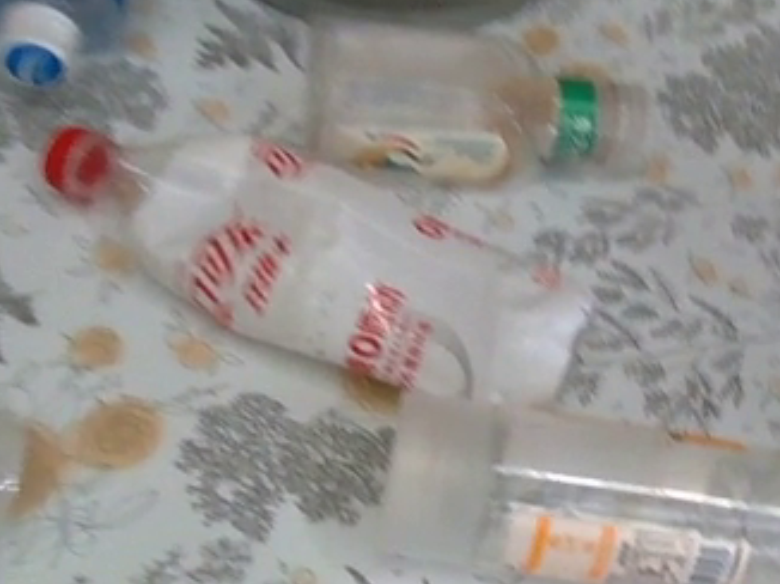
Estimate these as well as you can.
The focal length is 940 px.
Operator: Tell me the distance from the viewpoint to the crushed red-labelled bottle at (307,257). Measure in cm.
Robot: 35.9 centimeters.
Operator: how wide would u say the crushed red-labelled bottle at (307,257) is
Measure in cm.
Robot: 7.7 centimeters.
